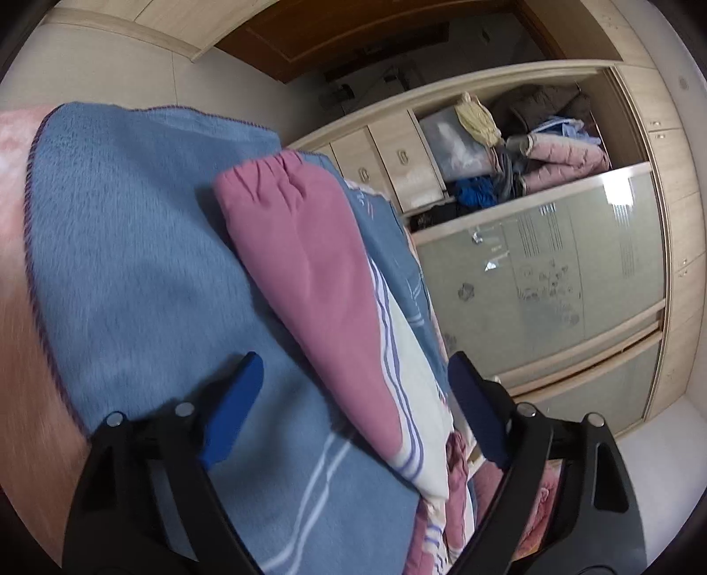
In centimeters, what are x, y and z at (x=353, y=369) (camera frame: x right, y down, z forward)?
(-0.1, 5.4, 15.7)

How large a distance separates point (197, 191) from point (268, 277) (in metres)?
0.063

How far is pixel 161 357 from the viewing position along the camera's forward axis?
78mm

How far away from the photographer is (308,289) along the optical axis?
14.1 centimetres

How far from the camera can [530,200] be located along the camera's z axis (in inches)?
35.88

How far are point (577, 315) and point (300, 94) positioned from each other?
2.469 metres

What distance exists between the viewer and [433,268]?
3.629 feet

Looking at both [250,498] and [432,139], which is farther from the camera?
[432,139]

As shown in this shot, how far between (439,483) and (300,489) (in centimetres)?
21.2

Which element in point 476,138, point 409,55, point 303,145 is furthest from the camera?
point 409,55

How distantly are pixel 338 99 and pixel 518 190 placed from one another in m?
2.319

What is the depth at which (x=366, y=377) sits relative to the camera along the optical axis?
16.6 cm

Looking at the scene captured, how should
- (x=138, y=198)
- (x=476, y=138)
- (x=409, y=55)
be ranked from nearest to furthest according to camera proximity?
(x=138, y=198)
(x=476, y=138)
(x=409, y=55)

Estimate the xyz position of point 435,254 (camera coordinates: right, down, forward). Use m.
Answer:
(0.337, -0.109, 1.088)

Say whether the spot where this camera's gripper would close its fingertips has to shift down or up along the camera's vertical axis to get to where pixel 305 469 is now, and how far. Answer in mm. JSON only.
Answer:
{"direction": "down", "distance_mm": 62}

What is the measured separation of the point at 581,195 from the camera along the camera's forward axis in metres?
0.831

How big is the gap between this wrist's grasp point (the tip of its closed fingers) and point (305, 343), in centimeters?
2.8

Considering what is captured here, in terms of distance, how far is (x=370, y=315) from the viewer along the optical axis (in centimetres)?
20.3

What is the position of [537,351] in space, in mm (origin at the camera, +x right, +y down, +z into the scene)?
(880, 341, 1064)

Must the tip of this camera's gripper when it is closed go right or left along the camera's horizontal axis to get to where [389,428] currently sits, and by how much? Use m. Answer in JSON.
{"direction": "right", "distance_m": 0.026}

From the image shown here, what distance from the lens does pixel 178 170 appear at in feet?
0.371

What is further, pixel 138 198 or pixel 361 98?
pixel 361 98

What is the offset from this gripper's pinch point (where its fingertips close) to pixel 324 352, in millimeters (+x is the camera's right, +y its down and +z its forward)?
(-16, 4, 12)

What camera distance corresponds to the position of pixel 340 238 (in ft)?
0.608

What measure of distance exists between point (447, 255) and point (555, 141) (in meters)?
0.729

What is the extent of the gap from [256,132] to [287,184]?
90 millimetres

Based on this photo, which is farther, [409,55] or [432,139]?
[409,55]
